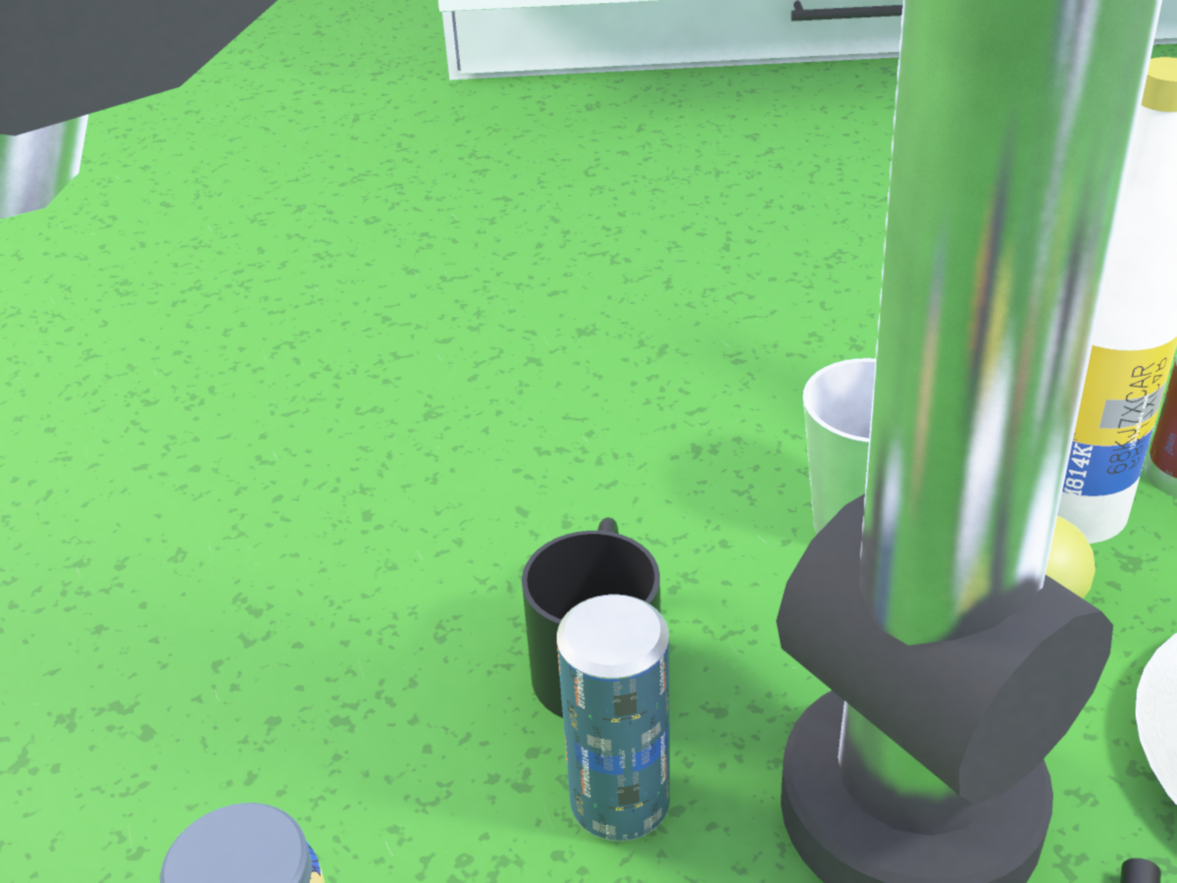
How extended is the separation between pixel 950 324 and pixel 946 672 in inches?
6.70

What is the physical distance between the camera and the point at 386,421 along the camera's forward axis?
99.4 centimetres

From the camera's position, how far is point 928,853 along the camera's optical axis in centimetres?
65.2

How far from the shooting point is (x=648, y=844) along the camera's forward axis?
2.308 ft

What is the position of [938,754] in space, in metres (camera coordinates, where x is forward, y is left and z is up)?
(0.580, -0.149, -0.134)

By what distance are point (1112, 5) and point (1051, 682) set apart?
11.99 inches

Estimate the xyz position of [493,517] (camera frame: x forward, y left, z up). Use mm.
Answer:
(907, 63, -51)

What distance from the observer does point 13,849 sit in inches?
28.24

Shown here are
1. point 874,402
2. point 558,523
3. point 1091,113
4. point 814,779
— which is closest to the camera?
point 1091,113

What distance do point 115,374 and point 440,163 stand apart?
40.3 centimetres

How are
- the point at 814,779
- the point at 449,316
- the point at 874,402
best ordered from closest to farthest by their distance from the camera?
the point at 874,402
the point at 814,779
the point at 449,316

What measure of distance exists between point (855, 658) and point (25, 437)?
2.193 feet

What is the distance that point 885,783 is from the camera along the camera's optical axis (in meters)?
0.649

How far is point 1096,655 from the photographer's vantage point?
0.608 m

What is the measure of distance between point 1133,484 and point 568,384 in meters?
0.401

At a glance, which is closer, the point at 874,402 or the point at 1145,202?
the point at 874,402

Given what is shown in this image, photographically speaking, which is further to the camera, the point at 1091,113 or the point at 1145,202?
the point at 1145,202

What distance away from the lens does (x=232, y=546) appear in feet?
2.935

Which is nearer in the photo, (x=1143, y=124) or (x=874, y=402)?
(x=874, y=402)

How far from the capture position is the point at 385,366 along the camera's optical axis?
1.048m

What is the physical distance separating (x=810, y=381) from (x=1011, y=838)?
29.9cm

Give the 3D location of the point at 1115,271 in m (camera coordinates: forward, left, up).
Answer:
(0.748, -0.291, 0.094)

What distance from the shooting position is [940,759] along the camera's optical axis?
0.581 m
